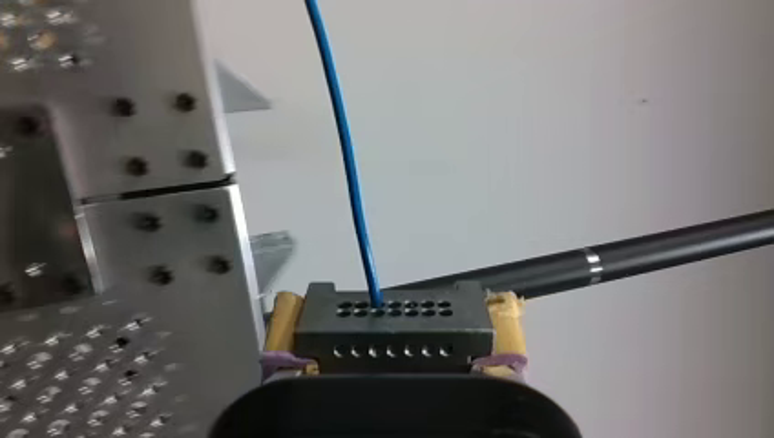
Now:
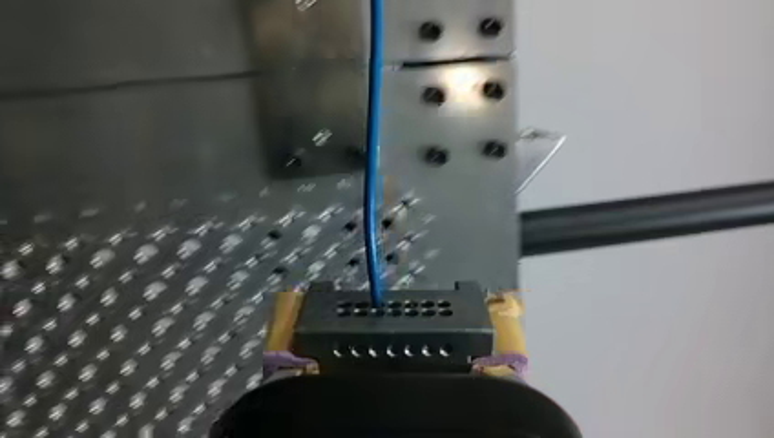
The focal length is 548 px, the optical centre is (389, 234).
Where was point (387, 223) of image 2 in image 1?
[123, 341]
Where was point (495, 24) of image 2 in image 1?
[201, 157]
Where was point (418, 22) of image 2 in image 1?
[124, 161]
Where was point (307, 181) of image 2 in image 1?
[27, 311]
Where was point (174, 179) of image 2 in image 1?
out of view
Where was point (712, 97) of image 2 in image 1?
[438, 198]
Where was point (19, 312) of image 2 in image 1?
out of view
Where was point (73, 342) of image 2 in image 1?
out of view
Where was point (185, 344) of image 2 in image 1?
out of view
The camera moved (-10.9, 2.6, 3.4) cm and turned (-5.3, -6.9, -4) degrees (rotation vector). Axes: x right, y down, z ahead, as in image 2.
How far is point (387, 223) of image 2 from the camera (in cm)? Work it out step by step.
Match in image 1: (123, 341)
Lens distortion: small
With the camera's turn undone = (123, 341) rotated by (5.3, 6.9, 4) degrees = (198, 270)
Parallax in x = 198 − 387 = -189 px
Pixels from centre = 198 − 389 = -191 px
Depth = (focal length × move right − pixels from centre × move ahead) ÷ parallax = (548 × (-10.9) − (-191) × 3.4) ÷ (-189) = (-5973.2 − (-649.4)) ÷ (-189) = -5323.8 ÷ (-189) = 28.2 cm
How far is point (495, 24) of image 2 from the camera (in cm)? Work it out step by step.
Match in image 1: (201, 157)
Lens distortion: small
With the camera's turn undone = (201, 157) rotated by (5.3, 6.9, 4) degrees = (277, 97)
Parallax in x = 277 − 495 = -218 px
Pixels from centre = 277 − 389 = -112 px
Depth = (focal length × move right − pixels from centre × move ahead) ÷ parallax = (548 × (-10.9) − (-112) × 3.4) ÷ (-218) = (-5973.2 − (-380.8)) ÷ (-218) = -5592.4 ÷ (-218) = 25.7 cm
